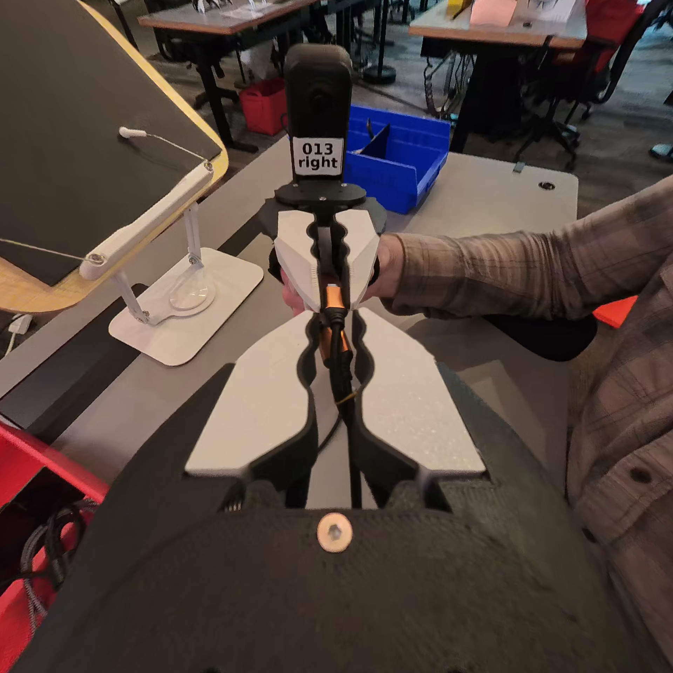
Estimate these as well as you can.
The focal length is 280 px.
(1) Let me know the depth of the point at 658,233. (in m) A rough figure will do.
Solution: 0.29 m.
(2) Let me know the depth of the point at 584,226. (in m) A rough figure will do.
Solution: 0.34 m.
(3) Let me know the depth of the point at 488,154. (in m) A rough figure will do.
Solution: 2.22 m.
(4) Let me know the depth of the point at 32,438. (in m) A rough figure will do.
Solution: 0.33 m.
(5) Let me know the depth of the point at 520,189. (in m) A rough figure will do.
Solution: 0.64 m.
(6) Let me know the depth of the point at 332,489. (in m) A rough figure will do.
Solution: 0.32 m.
